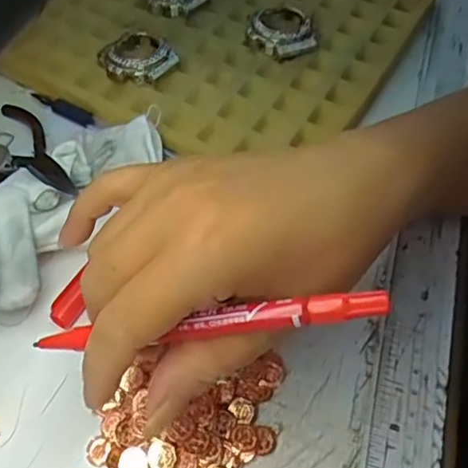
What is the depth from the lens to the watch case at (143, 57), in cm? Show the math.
Edge pixels: (97, 58), (179, 58)
Actual span across the view: about 5.6 cm
Span in pixels = 179 - 97 = 82 px
Focal length: about 550 px
Depth = focal length * actual span / span in pixels = 550 * 5.6 / 82 = 37.6 cm
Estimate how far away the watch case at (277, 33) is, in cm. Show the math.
Edge pixels: (245, 34), (316, 34)
Actual span across the view: about 5.1 cm
Span in pixels = 316 - 245 = 71 px
Depth = focal length * actual span / span in pixels = 550 * 5.1 / 71 = 39.5 cm
